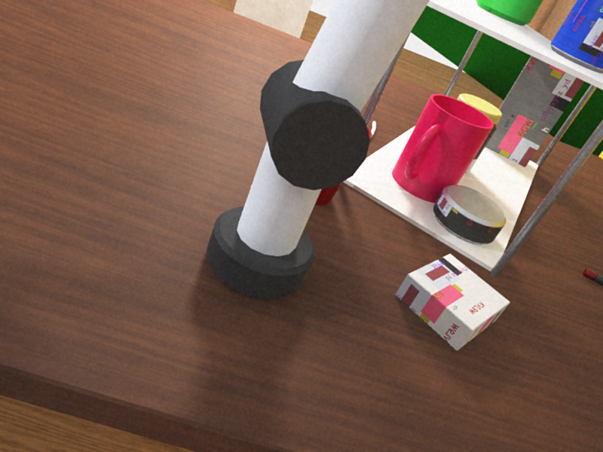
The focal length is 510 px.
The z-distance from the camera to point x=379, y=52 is 32 centimeters.
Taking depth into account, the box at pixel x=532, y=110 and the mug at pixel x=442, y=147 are 36 centimeters apart.
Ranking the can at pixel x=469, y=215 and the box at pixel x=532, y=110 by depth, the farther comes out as the box.
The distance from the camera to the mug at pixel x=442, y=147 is 63 centimeters.
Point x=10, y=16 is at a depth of 69 centimeters.
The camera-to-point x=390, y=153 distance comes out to 76 centimeters.
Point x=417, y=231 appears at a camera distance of 60 centimeters.
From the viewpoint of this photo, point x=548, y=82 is 85 centimeters away.
